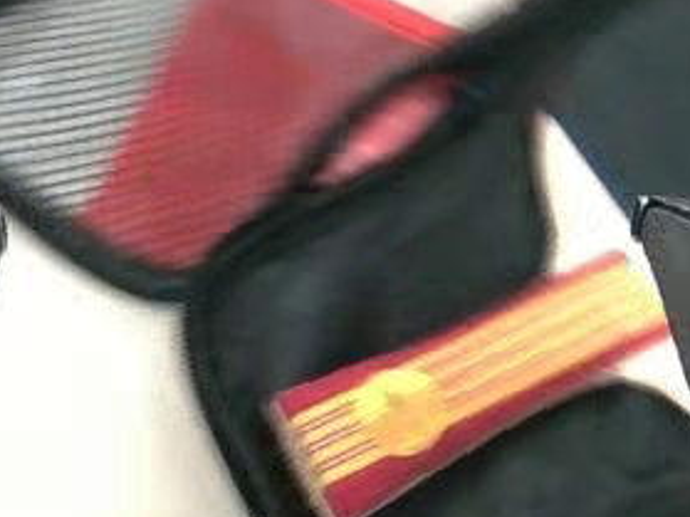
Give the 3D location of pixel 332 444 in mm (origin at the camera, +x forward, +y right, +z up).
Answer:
(221, -3, -40)

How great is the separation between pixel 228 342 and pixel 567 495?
8.5 centimetres

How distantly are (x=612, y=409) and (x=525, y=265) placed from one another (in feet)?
0.132

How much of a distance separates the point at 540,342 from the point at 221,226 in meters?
0.084

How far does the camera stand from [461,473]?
0.778 ft

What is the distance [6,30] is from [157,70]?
0.046 meters

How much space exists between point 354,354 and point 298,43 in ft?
0.325

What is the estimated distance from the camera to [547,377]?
23.9 cm

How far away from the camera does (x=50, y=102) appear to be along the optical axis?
0.266 meters

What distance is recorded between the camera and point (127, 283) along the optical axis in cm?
24.7

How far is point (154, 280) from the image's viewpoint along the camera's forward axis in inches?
9.79

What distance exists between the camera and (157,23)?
0.931 ft

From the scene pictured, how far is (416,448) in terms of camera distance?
22.4 cm

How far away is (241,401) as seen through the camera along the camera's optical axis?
23.6 cm

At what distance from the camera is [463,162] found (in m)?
0.271

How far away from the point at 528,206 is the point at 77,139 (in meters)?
0.123

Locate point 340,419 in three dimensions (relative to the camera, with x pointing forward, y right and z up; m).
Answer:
(0.223, -0.002, -0.035)

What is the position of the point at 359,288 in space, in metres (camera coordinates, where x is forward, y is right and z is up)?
(0.251, 0.003, -0.007)
